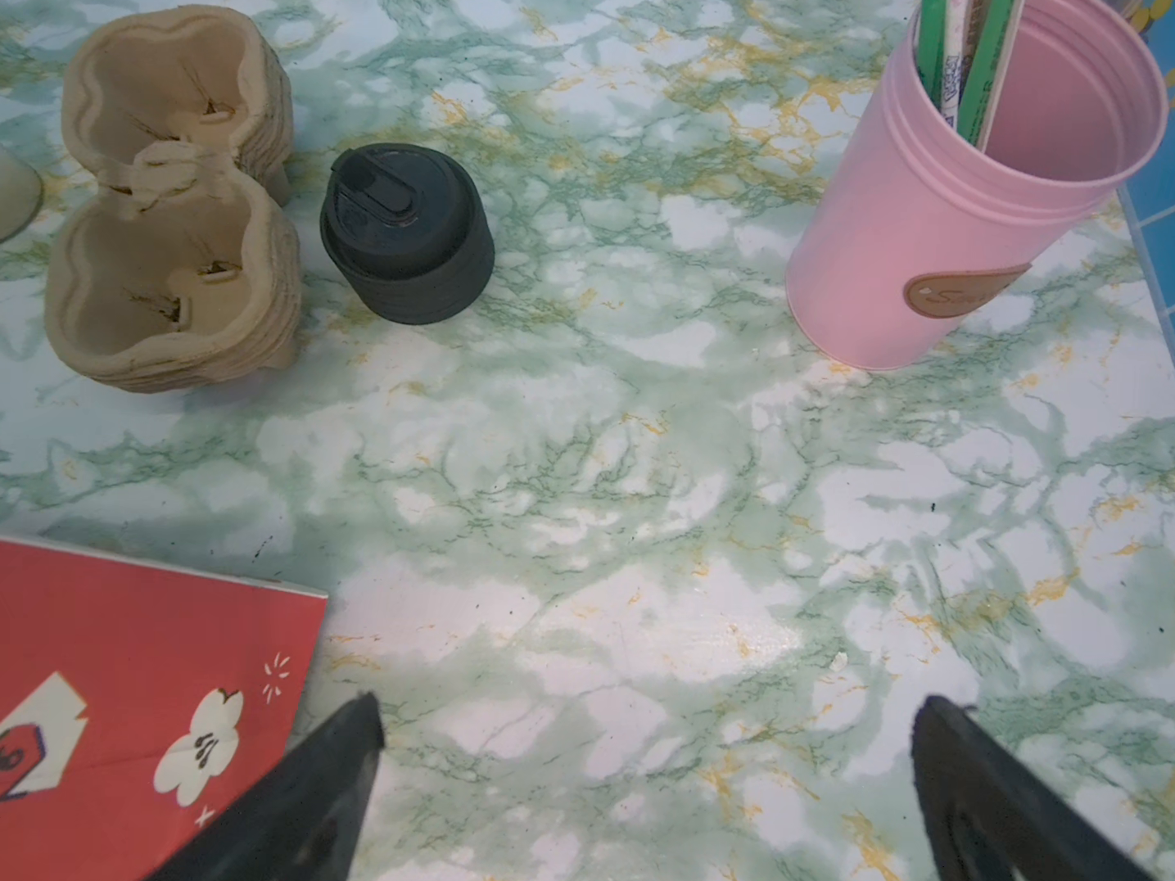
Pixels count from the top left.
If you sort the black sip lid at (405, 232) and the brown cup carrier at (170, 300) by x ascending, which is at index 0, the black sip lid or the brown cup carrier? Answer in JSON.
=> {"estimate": "the brown cup carrier"}
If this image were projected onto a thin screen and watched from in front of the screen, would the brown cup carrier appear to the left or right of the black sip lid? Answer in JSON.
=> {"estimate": "left"}
